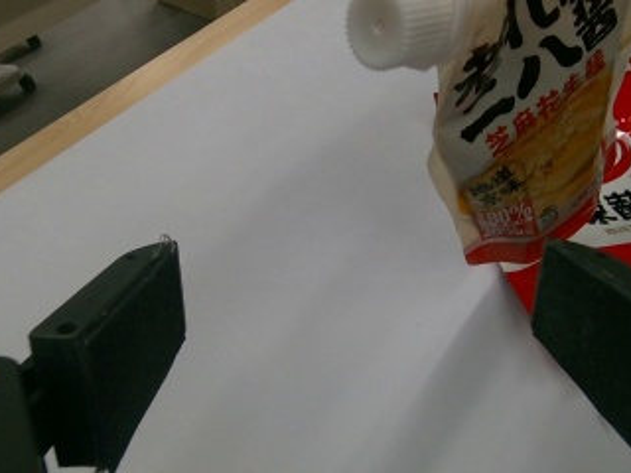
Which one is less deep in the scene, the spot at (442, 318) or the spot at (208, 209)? spot at (442, 318)
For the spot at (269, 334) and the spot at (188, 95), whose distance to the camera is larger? spot at (188, 95)
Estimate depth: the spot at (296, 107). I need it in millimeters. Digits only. 371
